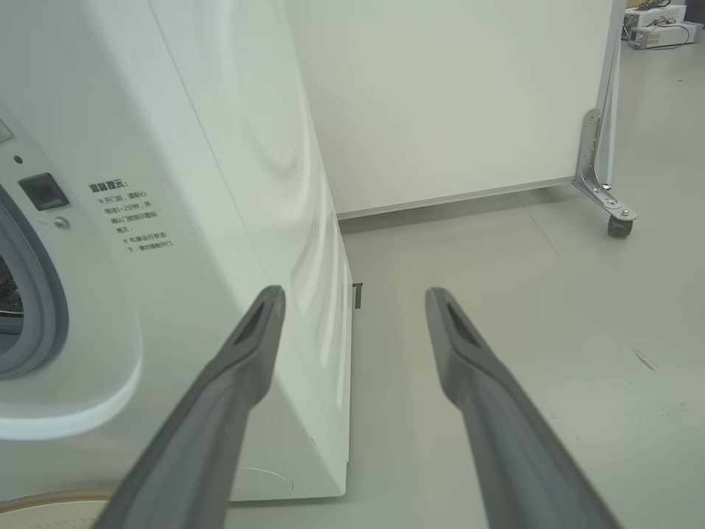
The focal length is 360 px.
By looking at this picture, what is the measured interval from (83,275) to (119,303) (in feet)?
0.099

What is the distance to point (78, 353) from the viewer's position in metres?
0.299

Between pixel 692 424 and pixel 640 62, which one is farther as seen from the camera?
pixel 640 62

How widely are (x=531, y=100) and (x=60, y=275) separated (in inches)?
32.62

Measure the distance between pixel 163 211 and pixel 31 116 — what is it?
2.84 inches

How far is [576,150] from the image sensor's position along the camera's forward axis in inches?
32.20

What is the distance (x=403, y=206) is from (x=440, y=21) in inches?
14.70

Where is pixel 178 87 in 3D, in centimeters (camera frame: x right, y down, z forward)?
(-9.8, -10.0, 19.7)

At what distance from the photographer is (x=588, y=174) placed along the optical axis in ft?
2.773

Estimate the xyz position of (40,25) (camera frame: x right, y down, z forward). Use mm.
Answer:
(-131, -101, 140)

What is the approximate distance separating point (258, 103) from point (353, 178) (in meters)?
0.501

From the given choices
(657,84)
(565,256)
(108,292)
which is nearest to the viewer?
(108,292)

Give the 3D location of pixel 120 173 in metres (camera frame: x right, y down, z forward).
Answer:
(-0.120, -0.047, 0.181)

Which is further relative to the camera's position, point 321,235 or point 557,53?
point 557,53

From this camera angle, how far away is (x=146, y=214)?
0.642ft

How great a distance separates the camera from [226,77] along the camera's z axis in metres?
0.264

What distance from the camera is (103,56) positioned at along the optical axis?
0.150 meters

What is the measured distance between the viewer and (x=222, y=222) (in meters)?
0.229

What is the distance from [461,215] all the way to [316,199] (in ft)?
1.787

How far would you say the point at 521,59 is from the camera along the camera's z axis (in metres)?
0.693

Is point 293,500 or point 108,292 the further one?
point 293,500

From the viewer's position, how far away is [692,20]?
1899mm

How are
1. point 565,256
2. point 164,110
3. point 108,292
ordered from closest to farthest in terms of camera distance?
point 164,110 → point 108,292 → point 565,256
